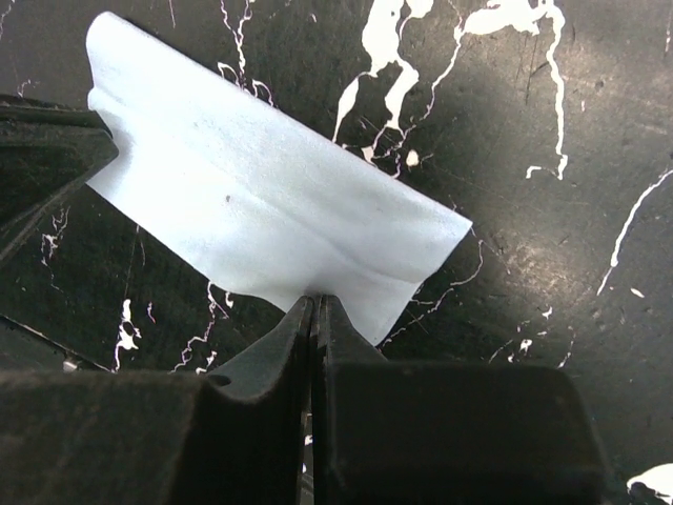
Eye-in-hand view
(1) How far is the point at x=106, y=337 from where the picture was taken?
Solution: 189 mm or so.
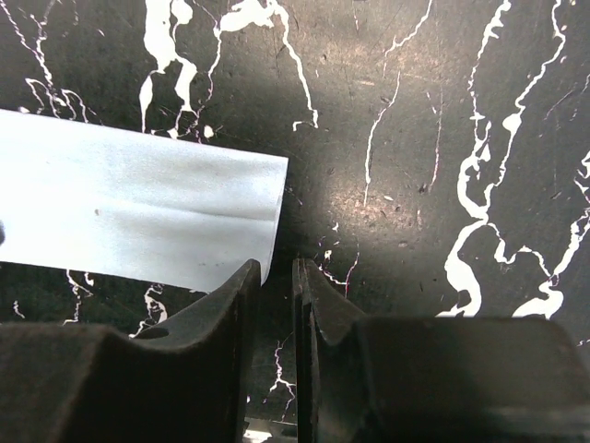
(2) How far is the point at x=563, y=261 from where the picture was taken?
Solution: 168 mm or so.
